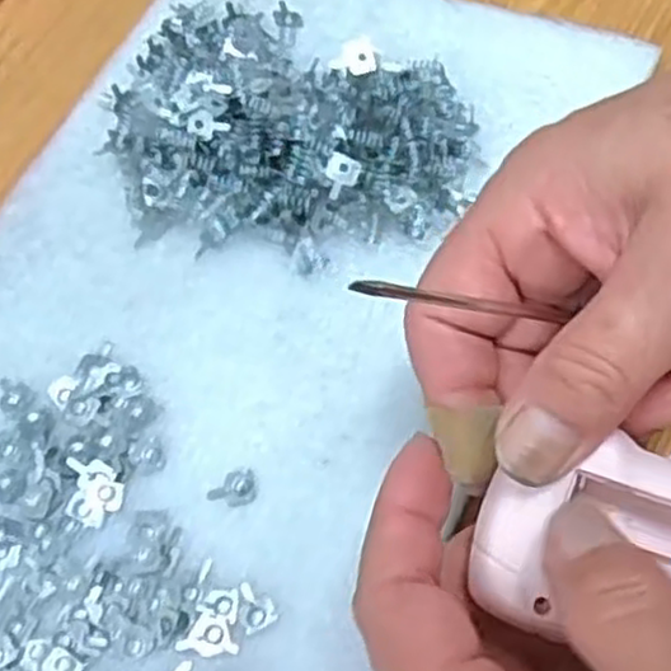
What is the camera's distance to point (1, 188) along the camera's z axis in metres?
0.354

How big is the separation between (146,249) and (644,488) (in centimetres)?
18.8

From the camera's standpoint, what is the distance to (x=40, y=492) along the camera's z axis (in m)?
0.282

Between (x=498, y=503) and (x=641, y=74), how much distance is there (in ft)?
0.639

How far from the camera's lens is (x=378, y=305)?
0.288m

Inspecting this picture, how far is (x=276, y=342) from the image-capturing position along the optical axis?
29.2 cm

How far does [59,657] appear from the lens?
256 mm

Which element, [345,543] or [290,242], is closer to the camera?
[345,543]

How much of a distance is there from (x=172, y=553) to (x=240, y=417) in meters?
0.045

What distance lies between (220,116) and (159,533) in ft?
0.450

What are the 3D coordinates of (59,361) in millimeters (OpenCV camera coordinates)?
(-86, 10, 304)

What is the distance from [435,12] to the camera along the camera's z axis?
1.140ft

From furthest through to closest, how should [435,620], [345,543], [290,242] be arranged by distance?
[290,242] → [345,543] → [435,620]

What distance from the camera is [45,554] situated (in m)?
0.271

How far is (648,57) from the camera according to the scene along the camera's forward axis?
324 millimetres

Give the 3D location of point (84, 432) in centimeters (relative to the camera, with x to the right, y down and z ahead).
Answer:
(-7.4, 3.1, 28.7)

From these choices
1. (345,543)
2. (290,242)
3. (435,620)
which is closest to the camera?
(435,620)

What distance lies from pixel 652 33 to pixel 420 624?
10.23 inches

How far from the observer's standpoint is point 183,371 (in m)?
0.293

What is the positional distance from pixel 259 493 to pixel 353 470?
0.028 meters

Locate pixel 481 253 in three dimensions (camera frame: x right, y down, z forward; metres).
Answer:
(0.034, -0.019, 0.208)

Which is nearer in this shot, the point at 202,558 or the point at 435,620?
the point at 435,620
